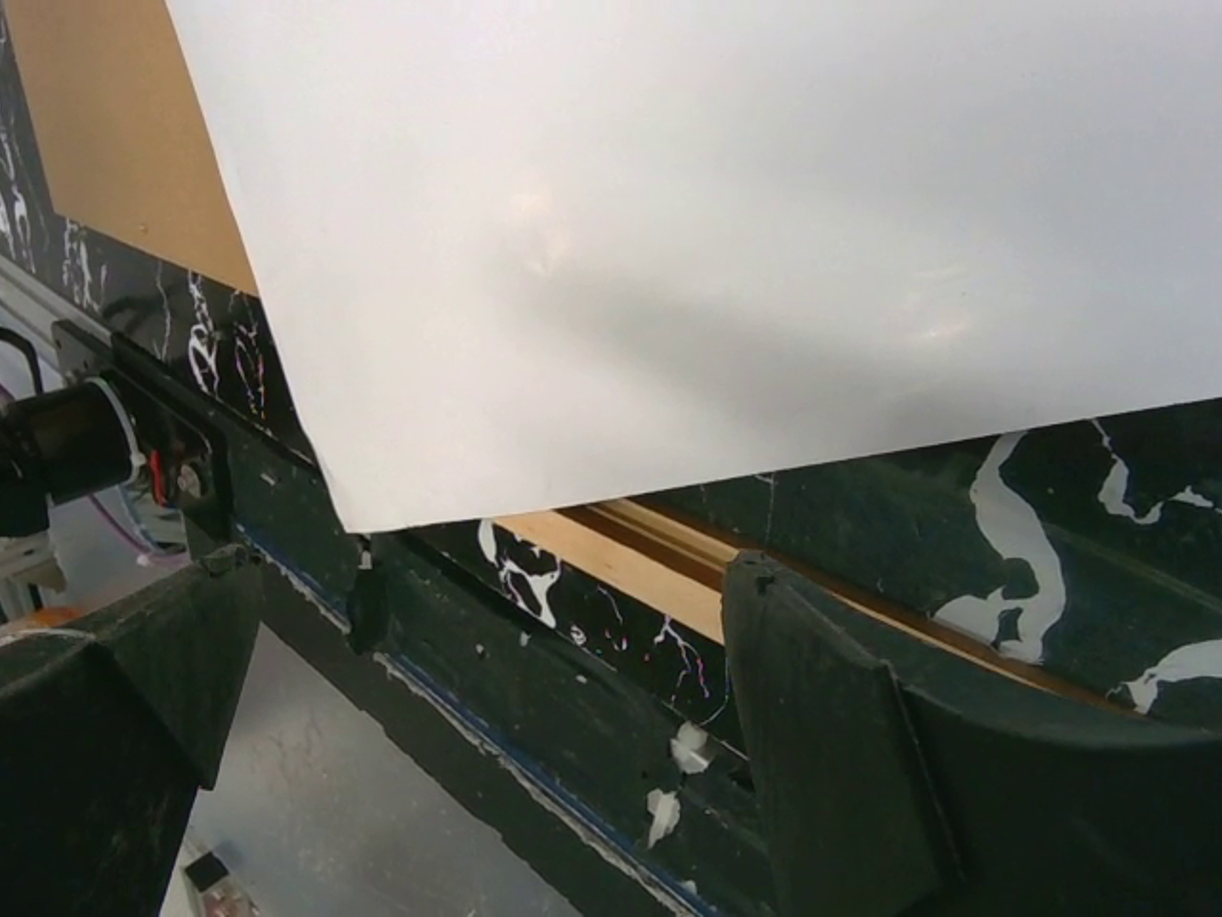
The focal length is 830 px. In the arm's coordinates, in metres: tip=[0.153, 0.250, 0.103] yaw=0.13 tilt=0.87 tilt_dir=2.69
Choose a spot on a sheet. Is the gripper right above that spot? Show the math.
Sheet: pixel (680, 243)
Where the gripper would land: (736, 433)
Gap right in the image ≈ -0.022 m
Gap up in the image ≈ 0.043 m
Image right, in the arm's axes = (cos(yaw), sin(yaw)) = (cos(0.13), sin(0.13)) = (0.992, 0.130)
Image up, in the arm's axes = (-sin(yaw), cos(yaw)) = (-0.130, 0.992)
Move = gap right · image right + gap up · image up = -0.022 · (0.992, 0.130) + 0.043 · (-0.130, 0.992) = (-0.027, 0.040) m
New position = tip + move = (0.153, 0.250) + (-0.027, 0.040) = (0.126, 0.290) m
Distance to move = √((-0.027)² + 0.040²) = 0.048 m
Lined up (within 0.02 m)? 0.048 ≥ 0.02, so no
